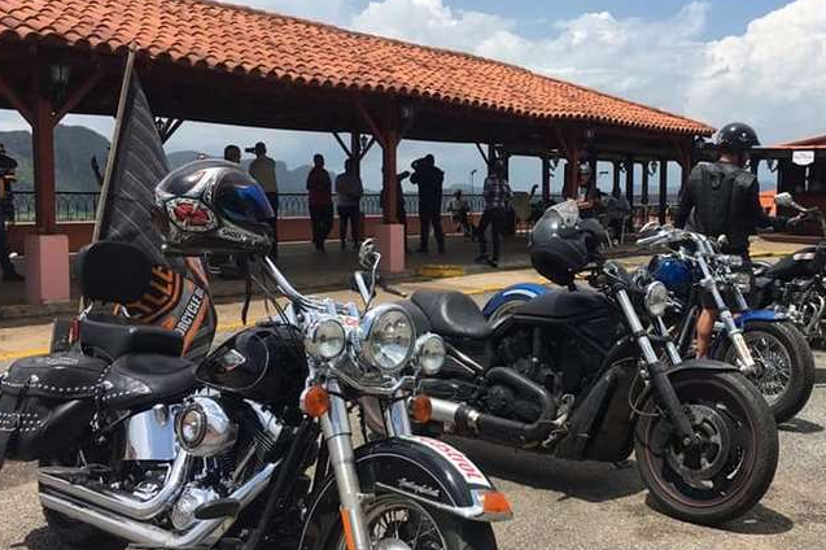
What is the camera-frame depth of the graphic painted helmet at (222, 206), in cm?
266.0
